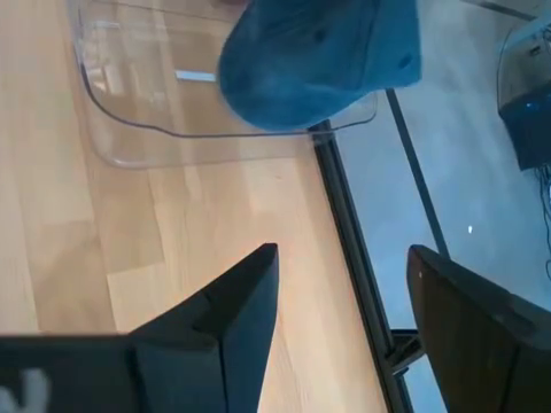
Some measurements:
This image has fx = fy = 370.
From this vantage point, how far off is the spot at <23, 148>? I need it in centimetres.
30.7 cm
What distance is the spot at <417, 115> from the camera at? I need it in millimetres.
1973 mm
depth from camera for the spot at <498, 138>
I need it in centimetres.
232.5 cm
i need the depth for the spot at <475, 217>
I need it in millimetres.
1989 mm
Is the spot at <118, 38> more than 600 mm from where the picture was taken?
no
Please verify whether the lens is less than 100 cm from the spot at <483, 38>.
no
